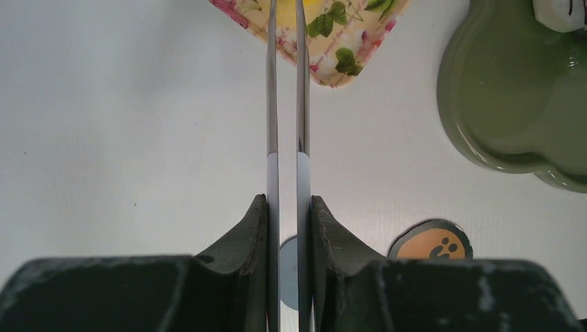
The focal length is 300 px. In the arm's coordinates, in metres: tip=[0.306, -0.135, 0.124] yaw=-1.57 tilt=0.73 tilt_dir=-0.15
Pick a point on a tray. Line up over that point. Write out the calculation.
Tray: pixel (349, 23)
Where the gripper would land: (276, 165)
Error right in the picture ≈ 0.061 m
Error up in the picture ≈ 0.119 m
Picture right, in the arm's axes = (cos(yaw), sin(yaw)) = (cos(-1.57), sin(-1.57)) = (0.001, -1.000)
Picture up, in the arm's axes = (-sin(yaw), cos(yaw)) = (1.000, 0.001)
Move = error right × picture right + error up × picture up = 0.061 × (0.001, -1.000) + 0.119 × (1.000, 0.001) = (0.119, -0.061) m
Target = tip + move = (0.306, -0.135) + (0.119, -0.061) = (0.425, -0.196) m
Distance to move = √(0.119² + (-0.061)²) = 0.134 m
Already lined up (within 0.02 m)? 0.134 ≥ 0.02, so no
